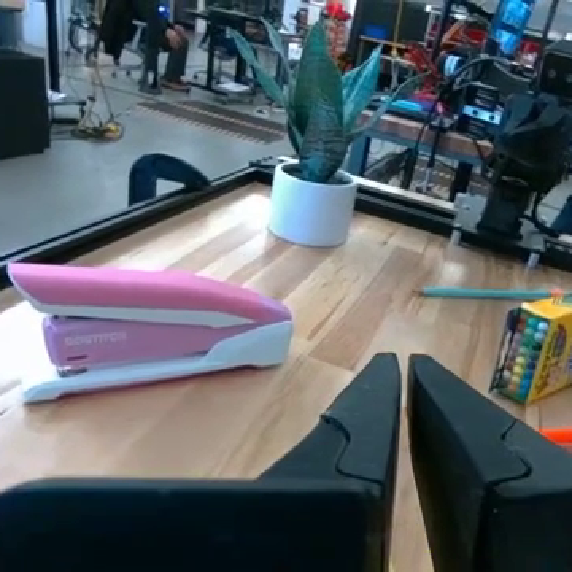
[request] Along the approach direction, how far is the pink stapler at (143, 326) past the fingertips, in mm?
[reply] 195
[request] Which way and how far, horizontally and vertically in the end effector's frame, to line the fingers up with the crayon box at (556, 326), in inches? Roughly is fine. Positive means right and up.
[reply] [5, -4]
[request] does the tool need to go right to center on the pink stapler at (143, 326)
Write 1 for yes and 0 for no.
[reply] 0
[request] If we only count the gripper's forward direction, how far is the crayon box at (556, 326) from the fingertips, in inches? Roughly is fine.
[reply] 10
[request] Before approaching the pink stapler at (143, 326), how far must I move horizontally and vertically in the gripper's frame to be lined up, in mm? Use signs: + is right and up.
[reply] [-148, -74]
